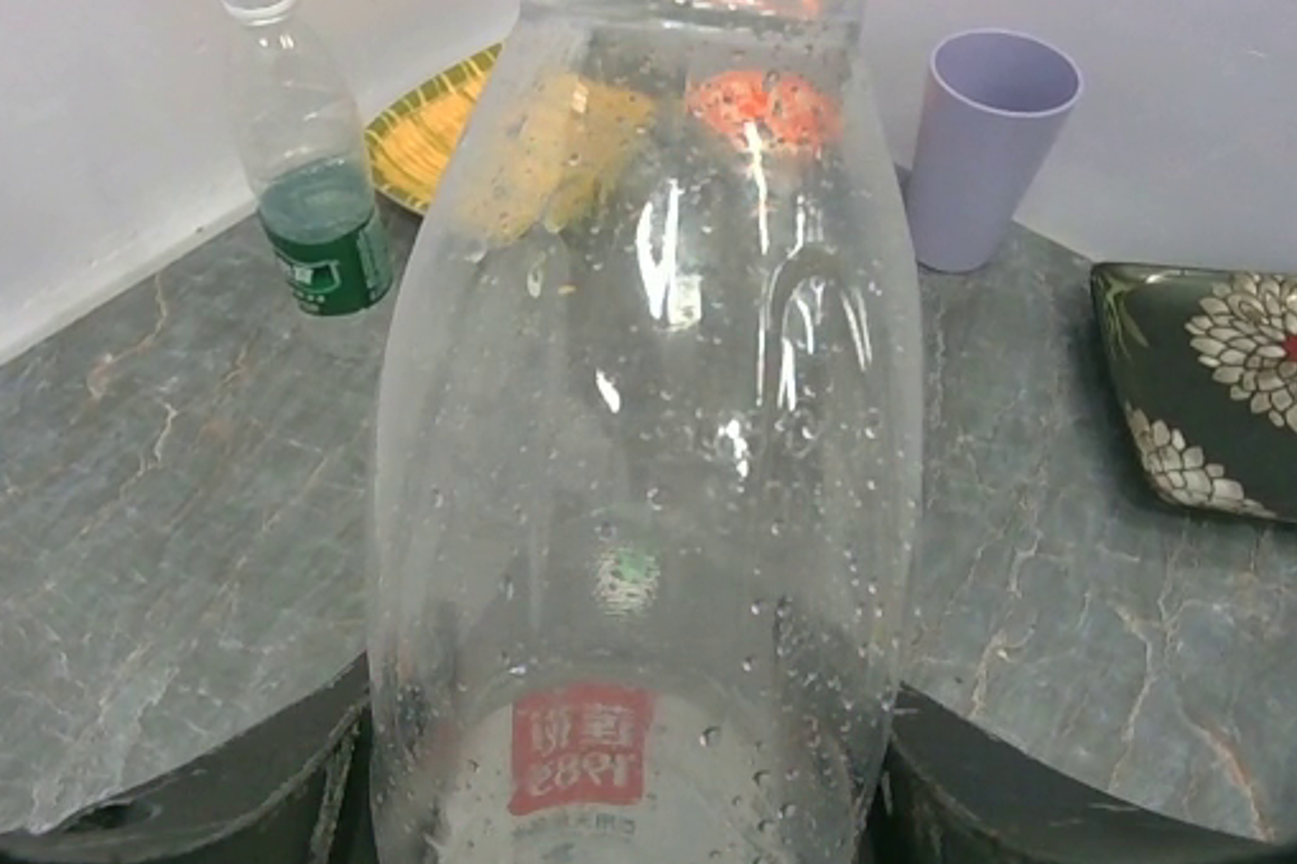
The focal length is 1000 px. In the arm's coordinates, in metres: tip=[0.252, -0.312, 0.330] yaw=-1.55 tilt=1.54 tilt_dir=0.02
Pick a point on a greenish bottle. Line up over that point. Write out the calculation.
Greenish bottle: pixel (299, 146)
Going straight down, the gripper lands at: (623, 627)
Gap right in the picture ≈ -0.158 m
Gap up in the picture ≈ 0.350 m
Picture right, in the arm's axes = (cos(yaw), sin(yaw)) = (cos(-1.55), sin(-1.55)) = (0.021, -1.000)
Picture up, in the arm's axes = (-sin(yaw), cos(yaw)) = (1.000, 0.021)
Move = gap right × picture right + gap up × picture up = -0.158 × (0.021, -1.000) + 0.350 × (1.000, 0.021) = (0.347, 0.165) m
Goal = tip + move = (0.252, -0.312) + (0.347, 0.165) = (0.599, -0.147) m
Length of the move = √(0.347² + 0.165²) = 0.384 m
Lined up to begin with (within 0.02 m)? 0.384 ≥ 0.02, so no
